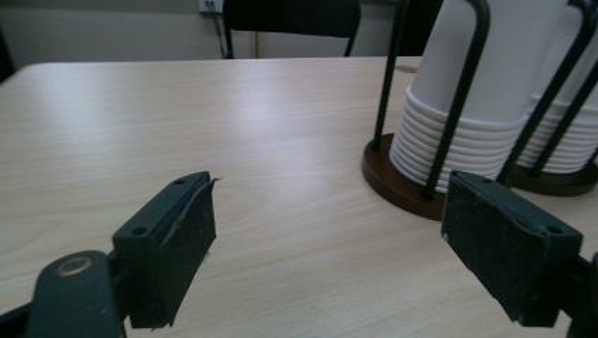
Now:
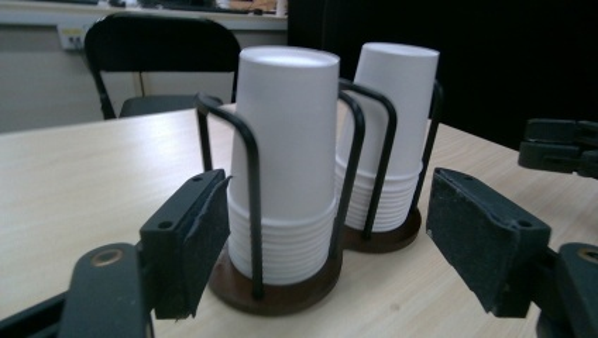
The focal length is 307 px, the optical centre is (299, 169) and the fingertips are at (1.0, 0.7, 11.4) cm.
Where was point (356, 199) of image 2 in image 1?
[536, 131]
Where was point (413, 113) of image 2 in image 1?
out of view
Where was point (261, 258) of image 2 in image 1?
[443, 160]
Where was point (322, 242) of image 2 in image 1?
[499, 159]
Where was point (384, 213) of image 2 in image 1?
[564, 151]
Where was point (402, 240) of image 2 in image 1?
[577, 185]
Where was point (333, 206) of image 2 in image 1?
[525, 120]
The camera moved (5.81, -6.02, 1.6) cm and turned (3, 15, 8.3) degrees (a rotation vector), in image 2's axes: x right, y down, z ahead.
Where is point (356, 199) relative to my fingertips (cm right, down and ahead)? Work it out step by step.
Same point in image 1: (536, 131)
Lens distortion: small
Without the rotation = (536, 131) rotated by (-3, -15, -8.3) degrees = (421, 128)
Disparity in y = 128 - 199 = -71 px
Pixels from centre = 128 - 169 = -41 px
Depth = (focal length × move down - pixels from centre × move ahead) / disparity = (307 × (-6.02) - (-41) × 1.6) / (-71) = (-1848.14 - (-65.6)) / (-71) = -1782.54 / (-71) = 25.1 cm
Right of the camera = (x - centre x) × depth / focal length = (356 - 299) × 25.1 / 307 = 4.7 cm
Down from the camera = (y - centre y) × depth / focal length = (199 - 169) × 25.1 / 307 = 2.5 cm
From the fingertips = (right, down, depth) - fingertips = (4.7, 2.5, 25.1) - (1.0, 0.7, 11.4) = (3.7, 1.8, 13.7) cm
Between the fingers? no
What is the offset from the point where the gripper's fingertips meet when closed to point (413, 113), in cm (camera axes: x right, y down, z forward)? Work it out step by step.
Same point in image 1: out of view, so can't triangulate
Depth by eye ≈ 22.2 cm
Right of the camera = (x - centre x) × depth / focal length = (413 - 299) × 22.2 / 307 = 8.2 cm
Down from the camera = (y - centre y) × depth / focal length = (113 - 169) × 22.2 / 307 = -4.0 cm
From the fingertips = (right, down, depth) - fingertips = (8.2, -4.0, 22.2) - (1.0, 0.7, 11.4) = (7.2, -4.7, 10.8) cm
Between the fingers? no
